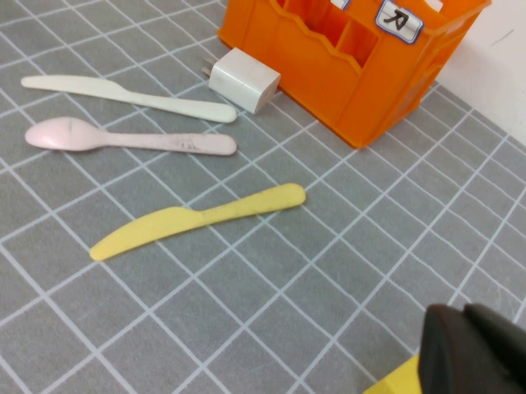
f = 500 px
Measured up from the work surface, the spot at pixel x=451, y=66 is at 2.7cm.
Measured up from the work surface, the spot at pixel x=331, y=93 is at 3.7cm.
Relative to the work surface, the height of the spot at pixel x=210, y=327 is 0.0cm.
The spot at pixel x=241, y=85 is 2.4cm above the work surface.
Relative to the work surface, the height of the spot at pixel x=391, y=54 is 10.0cm.
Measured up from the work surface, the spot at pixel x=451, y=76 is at 1.6cm.
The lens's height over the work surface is 30.0cm.
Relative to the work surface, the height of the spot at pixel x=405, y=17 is 13.2cm.
